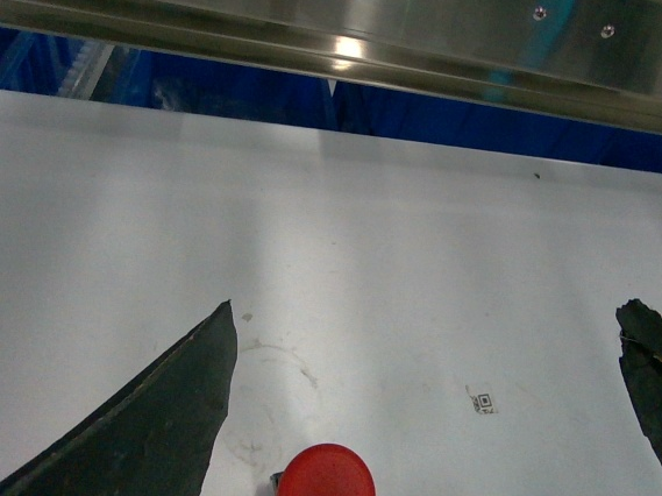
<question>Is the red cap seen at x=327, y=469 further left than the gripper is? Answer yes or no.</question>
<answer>Yes.</answer>
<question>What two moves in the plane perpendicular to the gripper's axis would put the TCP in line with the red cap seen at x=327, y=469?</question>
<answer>2.9 centimetres left; 10.1 centimetres down.</answer>
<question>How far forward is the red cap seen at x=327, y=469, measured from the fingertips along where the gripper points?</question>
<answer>Approx. 3.3 centimetres.</answer>
